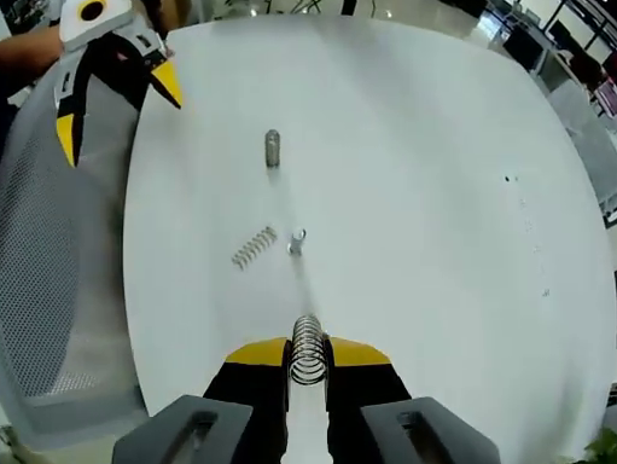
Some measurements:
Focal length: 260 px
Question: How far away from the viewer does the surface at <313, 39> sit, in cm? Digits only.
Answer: 39.7

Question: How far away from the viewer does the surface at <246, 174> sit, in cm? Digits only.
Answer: 28.6

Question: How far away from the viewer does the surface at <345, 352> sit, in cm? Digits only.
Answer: 9.3

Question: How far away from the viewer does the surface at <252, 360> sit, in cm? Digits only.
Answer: 8.4

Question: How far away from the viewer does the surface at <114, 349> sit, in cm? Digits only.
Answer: 20.1

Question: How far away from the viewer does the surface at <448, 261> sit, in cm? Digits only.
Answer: 28.0

